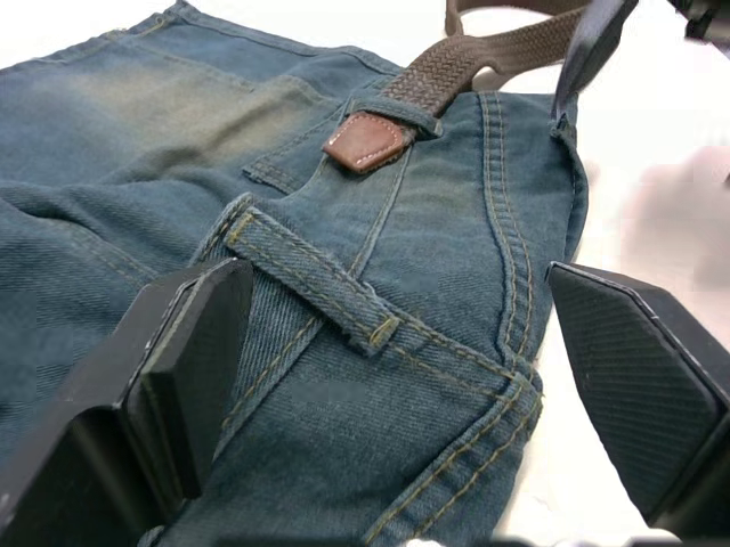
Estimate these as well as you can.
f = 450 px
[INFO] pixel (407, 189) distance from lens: 213 millimeters.
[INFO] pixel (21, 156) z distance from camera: 251 millimeters.
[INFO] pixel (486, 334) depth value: 151 millimeters.
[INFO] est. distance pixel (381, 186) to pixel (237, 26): 303 millimeters.
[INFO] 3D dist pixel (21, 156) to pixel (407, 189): 218 millimeters.
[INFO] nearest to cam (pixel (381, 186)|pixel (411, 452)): Pixel (411, 452).
